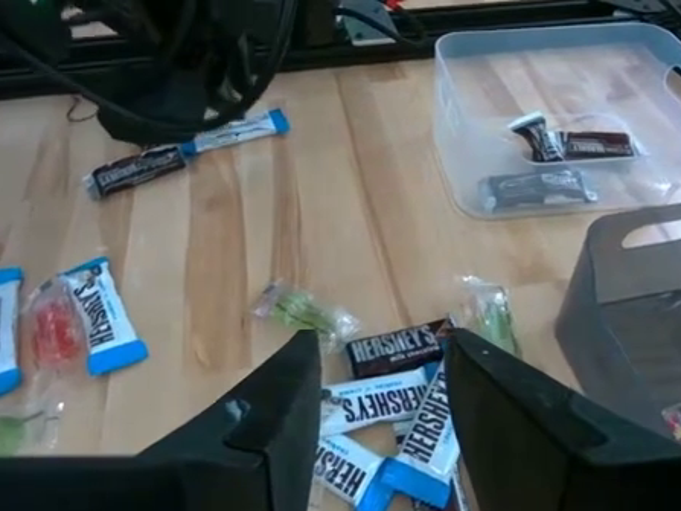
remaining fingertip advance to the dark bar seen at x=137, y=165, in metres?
The fingertips would come level with the dark bar seen at x=137, y=165 after a forward move of 0.312 m.
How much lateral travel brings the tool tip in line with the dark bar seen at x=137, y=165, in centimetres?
With respect to the gripper tips, the lateral displacement of the dark bar seen at x=137, y=165 is 18.2 cm left.
